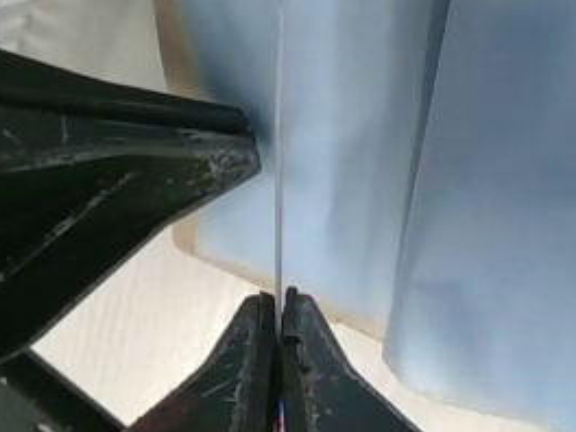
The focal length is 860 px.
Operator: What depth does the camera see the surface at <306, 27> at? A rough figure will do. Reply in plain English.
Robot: Close to 0.19 m.
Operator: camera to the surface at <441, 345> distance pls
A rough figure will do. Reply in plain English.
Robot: 0.20 m.
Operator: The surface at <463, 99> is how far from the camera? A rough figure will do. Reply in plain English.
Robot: About 0.17 m from the camera.
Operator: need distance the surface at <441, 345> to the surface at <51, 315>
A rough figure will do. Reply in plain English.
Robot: Best guess: 0.09 m.
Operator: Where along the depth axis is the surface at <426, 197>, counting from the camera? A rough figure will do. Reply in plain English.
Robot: Its depth is about 0.19 m.
